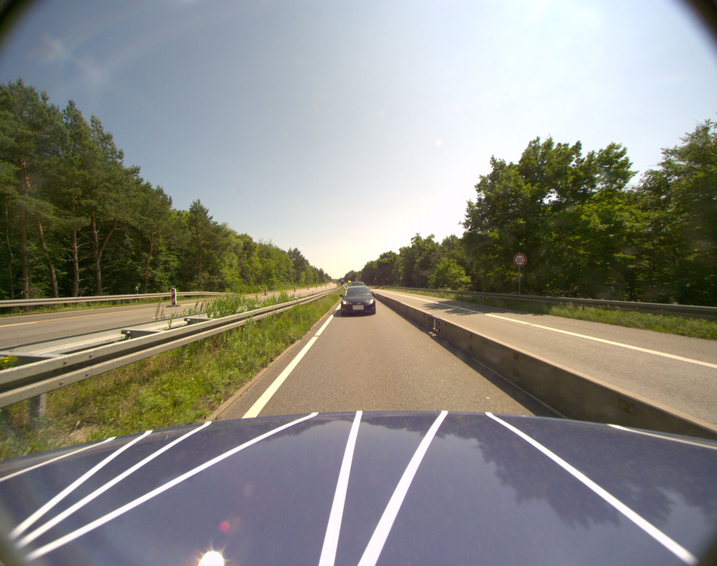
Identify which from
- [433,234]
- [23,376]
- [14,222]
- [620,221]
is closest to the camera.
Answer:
[23,376]

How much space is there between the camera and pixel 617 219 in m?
13.0

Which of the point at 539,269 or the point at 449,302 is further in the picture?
the point at 449,302

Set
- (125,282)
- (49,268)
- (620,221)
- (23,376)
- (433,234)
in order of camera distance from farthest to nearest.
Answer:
(433,234) > (125,282) > (49,268) > (620,221) > (23,376)

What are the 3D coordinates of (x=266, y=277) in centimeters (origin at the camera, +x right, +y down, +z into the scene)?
(-2394, -217, 6446)

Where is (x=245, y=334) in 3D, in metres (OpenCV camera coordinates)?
(-2.42, 1.03, 5.33)

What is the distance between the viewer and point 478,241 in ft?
63.2

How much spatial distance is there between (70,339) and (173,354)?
630cm

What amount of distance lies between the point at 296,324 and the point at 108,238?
24.3m

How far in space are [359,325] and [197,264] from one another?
35320 millimetres

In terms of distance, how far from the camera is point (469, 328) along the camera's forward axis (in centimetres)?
876

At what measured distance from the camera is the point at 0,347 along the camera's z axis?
6185 mm

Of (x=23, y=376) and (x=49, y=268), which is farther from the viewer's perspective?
(x=49, y=268)

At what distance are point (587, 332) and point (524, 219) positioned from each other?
39.6 ft

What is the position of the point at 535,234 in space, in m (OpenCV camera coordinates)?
(9.93, -2.91, 14.28)

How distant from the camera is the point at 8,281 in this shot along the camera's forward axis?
17.6 metres

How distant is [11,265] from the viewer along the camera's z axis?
669 inches

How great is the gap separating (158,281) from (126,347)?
30.3 metres

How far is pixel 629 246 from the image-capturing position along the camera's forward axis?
16318 mm

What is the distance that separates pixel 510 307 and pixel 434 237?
2410 inches

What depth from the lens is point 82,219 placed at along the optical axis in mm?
17935

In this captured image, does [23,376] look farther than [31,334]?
No

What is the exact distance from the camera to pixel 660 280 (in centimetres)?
1712
